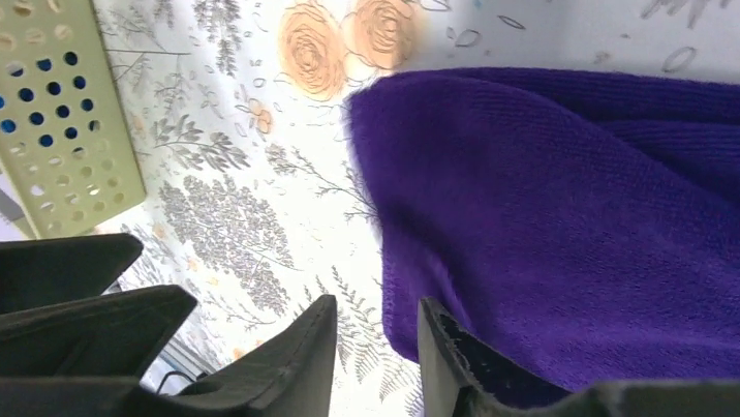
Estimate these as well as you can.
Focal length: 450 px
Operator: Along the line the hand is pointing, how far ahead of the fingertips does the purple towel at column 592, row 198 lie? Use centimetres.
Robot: 1.8 cm
